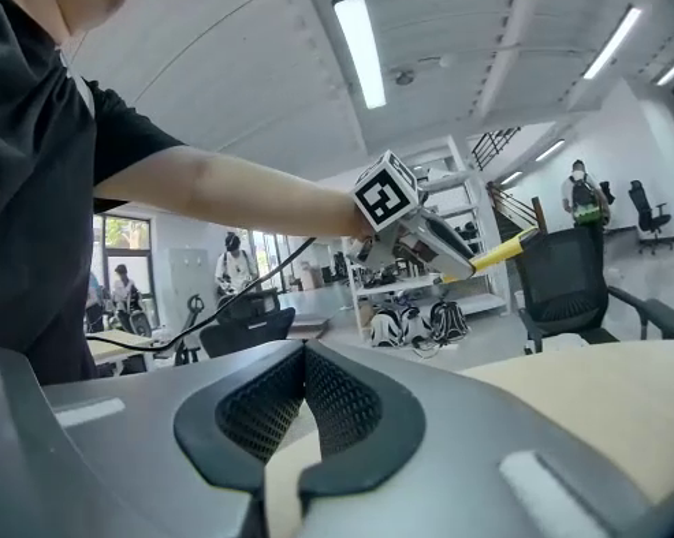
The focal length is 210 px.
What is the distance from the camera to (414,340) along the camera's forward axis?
234.8 cm

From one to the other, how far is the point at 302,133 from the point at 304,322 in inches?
116.33

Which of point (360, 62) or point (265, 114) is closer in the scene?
point (360, 62)

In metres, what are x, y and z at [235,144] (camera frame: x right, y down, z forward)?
(-1.300, -1.627, 2.175)

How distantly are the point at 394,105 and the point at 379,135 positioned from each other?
668 millimetres

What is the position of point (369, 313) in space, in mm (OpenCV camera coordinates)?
(431, 581, 2719)

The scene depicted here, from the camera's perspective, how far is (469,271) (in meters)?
0.269

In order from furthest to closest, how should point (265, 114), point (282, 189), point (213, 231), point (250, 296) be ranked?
1. point (213, 231)
2. point (265, 114)
3. point (250, 296)
4. point (282, 189)

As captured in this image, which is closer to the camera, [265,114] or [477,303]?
[265,114]

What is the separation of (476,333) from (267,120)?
11.230 feet

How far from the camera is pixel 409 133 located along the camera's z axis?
2837 mm

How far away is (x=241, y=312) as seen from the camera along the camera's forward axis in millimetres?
900

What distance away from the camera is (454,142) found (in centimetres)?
266.8

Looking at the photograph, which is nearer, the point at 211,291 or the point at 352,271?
the point at 352,271

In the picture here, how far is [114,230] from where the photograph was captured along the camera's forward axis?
2324 millimetres

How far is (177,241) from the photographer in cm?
339.5

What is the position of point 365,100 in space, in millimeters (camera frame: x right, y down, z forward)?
(322, -1561, 1563)

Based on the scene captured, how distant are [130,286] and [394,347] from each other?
12.211 ft

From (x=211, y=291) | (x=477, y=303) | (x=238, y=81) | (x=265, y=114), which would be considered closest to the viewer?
(x=238, y=81)

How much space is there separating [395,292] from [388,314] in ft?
3.129

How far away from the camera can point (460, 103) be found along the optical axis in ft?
7.219

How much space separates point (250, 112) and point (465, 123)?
3188mm

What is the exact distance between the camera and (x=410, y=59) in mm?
1408
